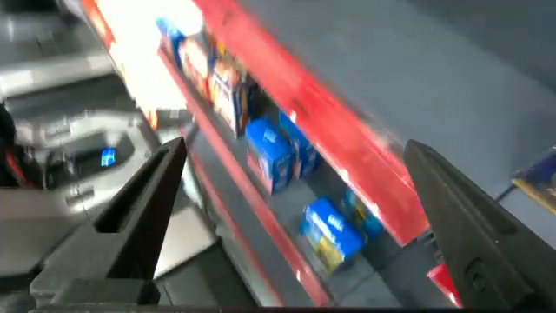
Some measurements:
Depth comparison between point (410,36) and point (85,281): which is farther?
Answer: Point (410,36).
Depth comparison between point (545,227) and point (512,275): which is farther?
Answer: Point (545,227).
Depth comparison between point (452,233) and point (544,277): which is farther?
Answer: Point (452,233).
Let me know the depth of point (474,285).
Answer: 7.9cm.
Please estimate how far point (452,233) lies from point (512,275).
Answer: 2.3cm.
